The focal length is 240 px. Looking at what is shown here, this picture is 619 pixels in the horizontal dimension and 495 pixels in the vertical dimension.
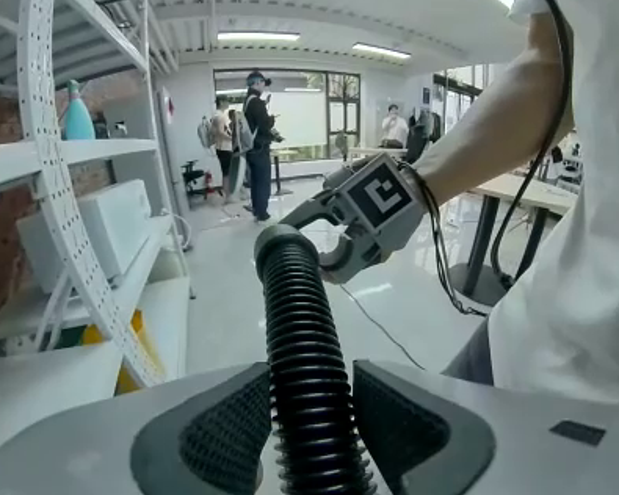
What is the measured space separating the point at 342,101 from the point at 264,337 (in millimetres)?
5773

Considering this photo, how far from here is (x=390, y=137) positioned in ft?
13.37

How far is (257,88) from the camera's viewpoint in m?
2.25

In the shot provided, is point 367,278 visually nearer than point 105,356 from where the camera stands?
No

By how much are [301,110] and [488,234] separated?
513.2cm

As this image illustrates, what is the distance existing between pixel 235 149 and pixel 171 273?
165.6 cm

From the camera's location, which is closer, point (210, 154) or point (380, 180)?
point (380, 180)

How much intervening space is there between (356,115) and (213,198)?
399.7cm

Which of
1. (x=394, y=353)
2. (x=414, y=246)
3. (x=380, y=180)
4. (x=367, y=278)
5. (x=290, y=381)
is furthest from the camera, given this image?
(x=414, y=246)

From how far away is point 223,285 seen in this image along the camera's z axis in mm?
1641

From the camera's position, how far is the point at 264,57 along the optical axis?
4183 millimetres

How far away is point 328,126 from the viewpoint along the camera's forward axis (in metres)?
5.37

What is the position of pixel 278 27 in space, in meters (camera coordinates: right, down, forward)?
(-0.510, -3.608, 3.023)

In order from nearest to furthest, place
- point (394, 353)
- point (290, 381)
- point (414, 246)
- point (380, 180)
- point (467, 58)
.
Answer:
point (290, 381), point (380, 180), point (394, 353), point (414, 246), point (467, 58)

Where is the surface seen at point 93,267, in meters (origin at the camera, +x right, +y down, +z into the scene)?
(-0.468, 0.043, 0.408)

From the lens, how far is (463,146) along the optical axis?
0.20 m

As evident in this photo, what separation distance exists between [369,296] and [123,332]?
132.1 cm

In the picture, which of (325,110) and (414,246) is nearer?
(414,246)

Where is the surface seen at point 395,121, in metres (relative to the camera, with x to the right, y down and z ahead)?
(1.702, -2.496, 4.210)

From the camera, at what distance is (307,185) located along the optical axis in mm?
4417

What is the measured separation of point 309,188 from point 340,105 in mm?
2699

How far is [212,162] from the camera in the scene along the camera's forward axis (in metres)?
4.50

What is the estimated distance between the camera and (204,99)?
4.05 meters
